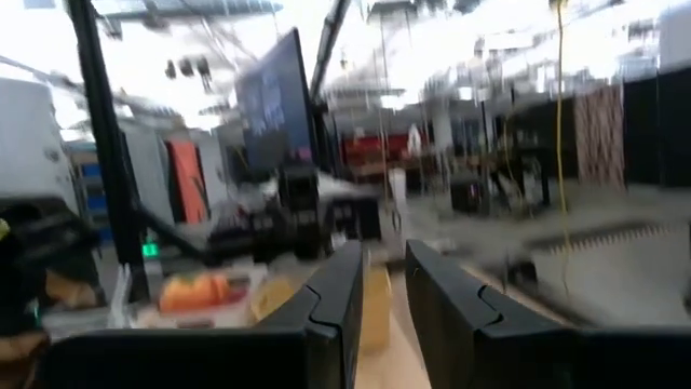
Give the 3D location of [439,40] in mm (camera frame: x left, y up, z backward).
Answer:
(-1148, 2043, -4555)

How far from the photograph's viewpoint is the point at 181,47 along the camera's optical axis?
154.90 inches

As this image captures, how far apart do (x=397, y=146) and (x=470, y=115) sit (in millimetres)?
1102

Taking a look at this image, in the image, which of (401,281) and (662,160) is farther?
(662,160)

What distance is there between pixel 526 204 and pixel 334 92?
3163mm

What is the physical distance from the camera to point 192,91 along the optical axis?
13.308 feet

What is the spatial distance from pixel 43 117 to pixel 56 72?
1.487 feet

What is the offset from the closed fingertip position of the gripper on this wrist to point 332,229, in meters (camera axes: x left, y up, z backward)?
(0.045, -0.038, -0.497)

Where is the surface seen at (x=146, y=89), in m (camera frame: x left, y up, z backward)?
(2.325, 1.213, -3.912)

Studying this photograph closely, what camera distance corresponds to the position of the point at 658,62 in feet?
15.03

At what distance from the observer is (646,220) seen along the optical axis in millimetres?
3940

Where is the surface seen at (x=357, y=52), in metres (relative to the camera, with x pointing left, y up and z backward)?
(-0.076, 1.908, -4.615)

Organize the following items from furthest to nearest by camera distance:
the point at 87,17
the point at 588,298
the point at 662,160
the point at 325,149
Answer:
the point at 662,160 > the point at 588,298 > the point at 325,149 > the point at 87,17

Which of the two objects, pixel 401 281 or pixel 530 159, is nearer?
pixel 401 281

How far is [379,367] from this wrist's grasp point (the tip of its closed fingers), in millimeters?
403

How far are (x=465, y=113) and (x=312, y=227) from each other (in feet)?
15.70

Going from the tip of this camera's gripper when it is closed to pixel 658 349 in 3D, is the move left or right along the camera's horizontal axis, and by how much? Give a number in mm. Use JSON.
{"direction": "right", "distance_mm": 20}

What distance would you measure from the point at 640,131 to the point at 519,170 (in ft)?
6.18

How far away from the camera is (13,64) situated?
2908 millimetres

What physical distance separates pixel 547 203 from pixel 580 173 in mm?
1336

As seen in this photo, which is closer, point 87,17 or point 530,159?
point 87,17

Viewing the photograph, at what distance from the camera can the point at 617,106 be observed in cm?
525.3

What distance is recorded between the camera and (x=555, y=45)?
15.348 ft

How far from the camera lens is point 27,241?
0.69 metres

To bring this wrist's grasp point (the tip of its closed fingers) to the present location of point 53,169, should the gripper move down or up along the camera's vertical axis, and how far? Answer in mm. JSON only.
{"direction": "up", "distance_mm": 260}

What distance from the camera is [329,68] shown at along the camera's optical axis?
15.571ft

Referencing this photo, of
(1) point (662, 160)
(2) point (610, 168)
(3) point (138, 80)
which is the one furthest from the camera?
(2) point (610, 168)
